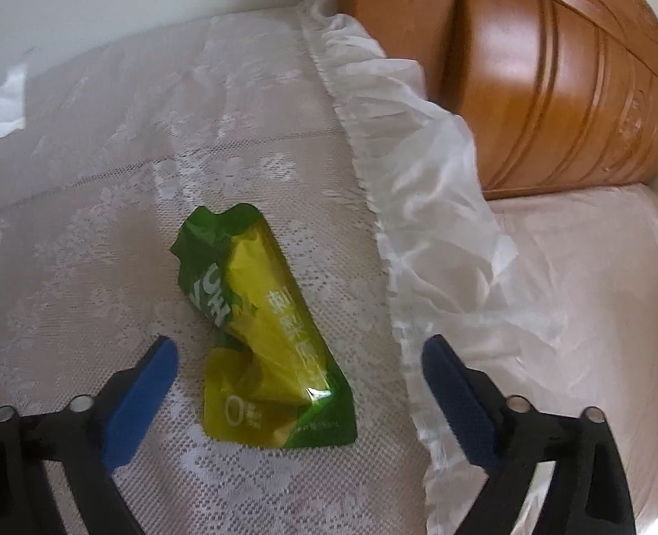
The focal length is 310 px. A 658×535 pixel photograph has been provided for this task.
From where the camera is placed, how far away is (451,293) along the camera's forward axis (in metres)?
0.148

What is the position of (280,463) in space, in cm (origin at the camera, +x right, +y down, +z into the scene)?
(-1.9, 8.6, 11.7)

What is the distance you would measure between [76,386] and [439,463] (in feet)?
0.603

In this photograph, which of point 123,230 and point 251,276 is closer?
point 251,276

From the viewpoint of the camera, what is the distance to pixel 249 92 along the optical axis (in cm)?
21.5

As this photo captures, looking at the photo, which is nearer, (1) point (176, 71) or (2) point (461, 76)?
(1) point (176, 71)

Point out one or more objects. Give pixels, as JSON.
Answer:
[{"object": "carved wooden headboard", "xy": [544, 56]}, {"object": "lace cover", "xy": [97, 249]}, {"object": "pink bed", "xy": [595, 285]}]

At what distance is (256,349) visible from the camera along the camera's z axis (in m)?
0.110

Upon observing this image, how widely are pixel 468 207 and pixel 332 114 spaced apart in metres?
0.115

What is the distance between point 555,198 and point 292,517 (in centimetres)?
81.7

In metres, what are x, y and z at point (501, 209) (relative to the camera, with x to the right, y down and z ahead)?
(0.362, -0.115, 0.577)

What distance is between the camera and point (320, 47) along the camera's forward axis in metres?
0.249

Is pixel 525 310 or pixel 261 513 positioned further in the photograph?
pixel 525 310

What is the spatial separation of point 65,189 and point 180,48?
208 mm

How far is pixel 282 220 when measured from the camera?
0.167 m

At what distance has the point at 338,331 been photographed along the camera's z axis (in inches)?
5.67

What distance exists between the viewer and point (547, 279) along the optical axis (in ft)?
1.712

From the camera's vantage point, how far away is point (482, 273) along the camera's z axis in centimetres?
15.2
